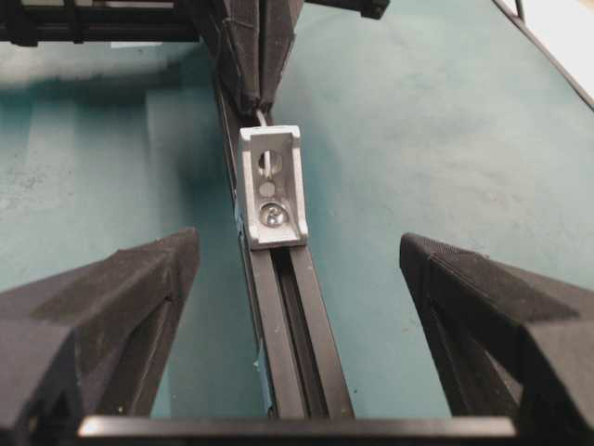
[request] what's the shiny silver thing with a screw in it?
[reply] it looks like a small metal corner bracket.
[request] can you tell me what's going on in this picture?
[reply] a robot gripper's dark fingers are in the foreground, with a silver metal bracket on a black grooved rail over a teal surface.
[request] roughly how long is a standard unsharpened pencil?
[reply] a standard new pencil is about 19 cm long, or roughly 7.5 inches.
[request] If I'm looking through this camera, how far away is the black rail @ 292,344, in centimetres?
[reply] 16.7 cm.
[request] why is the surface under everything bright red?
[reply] it isn't red, the surface is a teal or blue-green colour.
